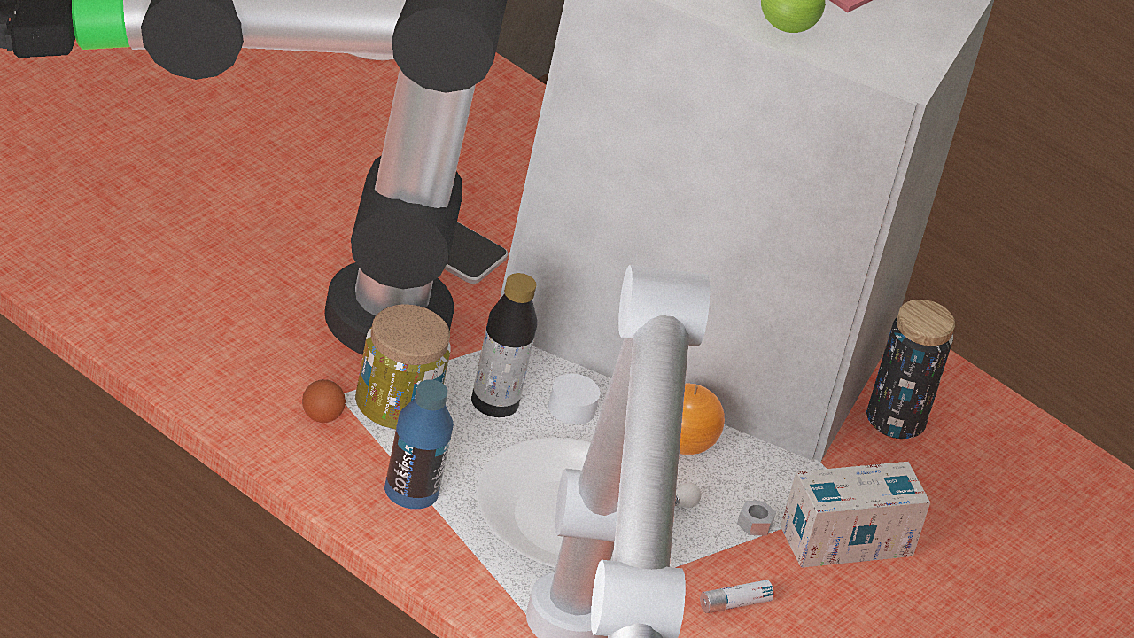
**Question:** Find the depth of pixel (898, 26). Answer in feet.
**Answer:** Roughly 12.7 feet.

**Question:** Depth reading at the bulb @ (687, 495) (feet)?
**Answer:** The camera is 13.0 feet from the bulb @ (687, 495).

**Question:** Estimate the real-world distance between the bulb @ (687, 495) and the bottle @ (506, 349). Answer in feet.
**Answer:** Around 0.8 feet.

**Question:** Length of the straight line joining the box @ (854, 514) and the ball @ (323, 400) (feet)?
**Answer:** Around 1.7 feet.

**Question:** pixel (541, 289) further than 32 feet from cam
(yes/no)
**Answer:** No.

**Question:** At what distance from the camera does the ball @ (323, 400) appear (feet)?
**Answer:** The camera is 12.9 feet from the ball @ (323, 400).

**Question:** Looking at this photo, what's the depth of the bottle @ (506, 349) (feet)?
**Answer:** It's roughly 13.0 feet from the lens.

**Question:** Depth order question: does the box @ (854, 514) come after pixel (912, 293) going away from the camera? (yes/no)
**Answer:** No.

